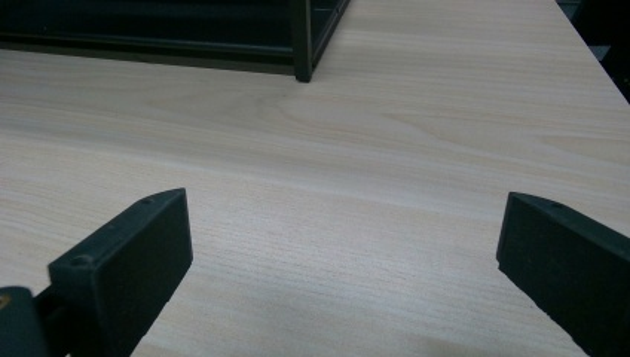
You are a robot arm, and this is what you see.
[request] which one is more distant the spot located at (302, 70) or the surface at (341, 155)
[reply] the spot located at (302, 70)
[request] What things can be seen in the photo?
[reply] Dark gripper jaws, a pale wood-grain surface, a black-framed object
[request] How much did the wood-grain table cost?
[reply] I can't tell its price from the photo.
[request] How far back from the lens is the surface at (118, 232)? (Unit: mm)
[reply] 67 mm
[request] Need the closer of the surface at (86, 57) and the surface at (433, 332) to the camera.
[reply] the surface at (433, 332)
[request] Distance between the spot located at (302, 70) and the surface at (54, 156) please
(Unit: mm)
[reply] 222 mm
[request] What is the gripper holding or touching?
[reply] The gripper isn't holding anything; its jaws are open and empty.
